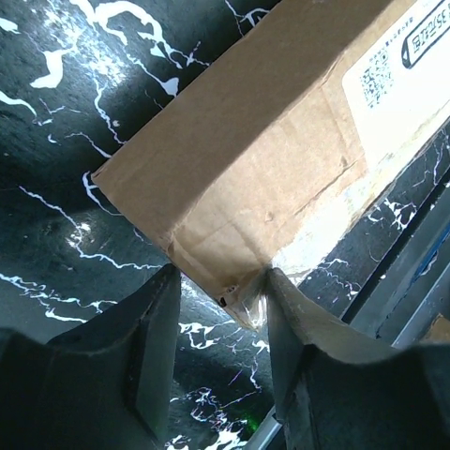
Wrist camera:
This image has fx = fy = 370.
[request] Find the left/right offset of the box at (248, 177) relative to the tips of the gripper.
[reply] right: 0.9 centimetres
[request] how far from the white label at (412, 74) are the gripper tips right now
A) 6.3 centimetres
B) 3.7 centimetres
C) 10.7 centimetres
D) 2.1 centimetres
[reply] C) 10.7 centimetres
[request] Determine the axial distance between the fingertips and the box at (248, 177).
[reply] 0.7 centimetres
